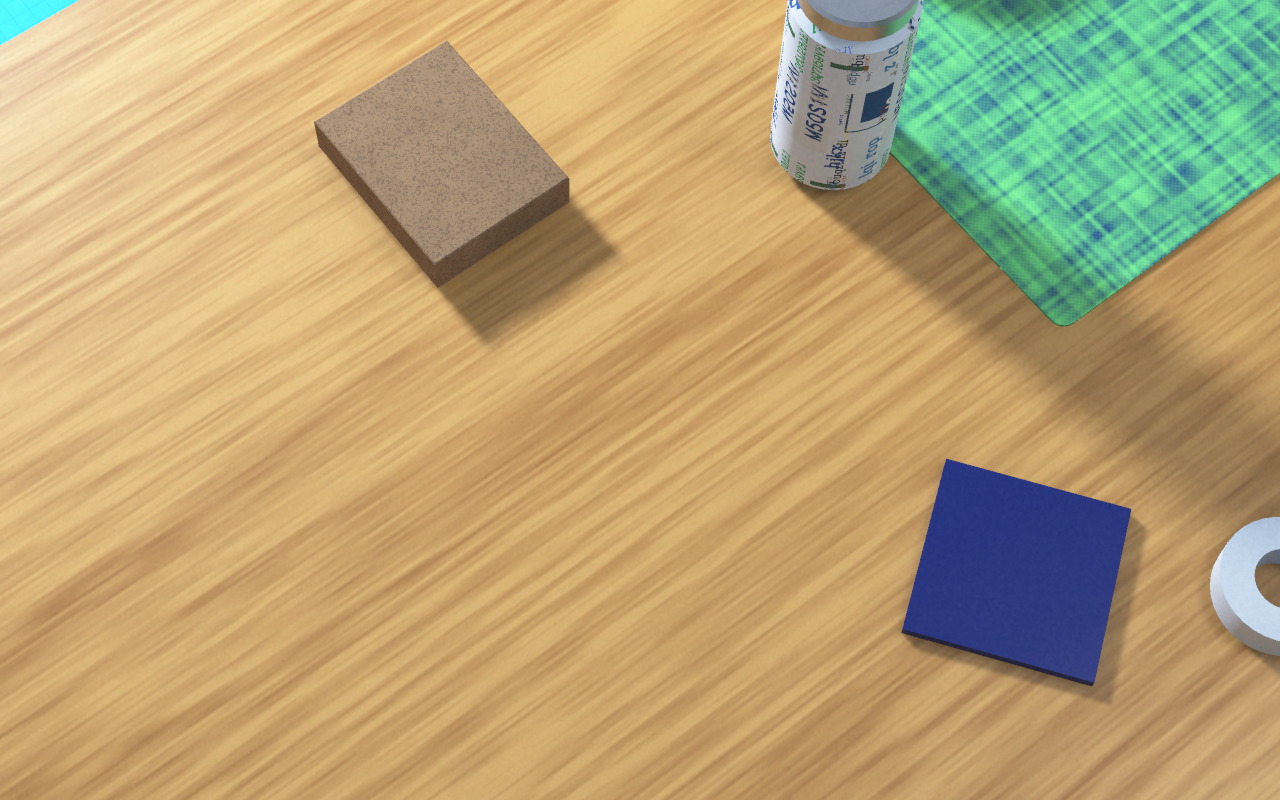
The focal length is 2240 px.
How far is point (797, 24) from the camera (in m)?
1.10
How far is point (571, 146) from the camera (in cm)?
121.9
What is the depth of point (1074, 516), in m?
1.12
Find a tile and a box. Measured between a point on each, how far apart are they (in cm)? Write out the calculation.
Tile: pixel (1018, 572), depth: about 110.9 cm
Box: pixel (442, 163), depth: about 118.2 cm
Difference across the image: about 36.0 cm
Depth difference = 118.2 - 110.9 = 7.3 cm
Distance = sqrt(difference across the image^2 + depth difference^2) = sqrt(36.0^2 + 7.3^2) = 36.7 cm
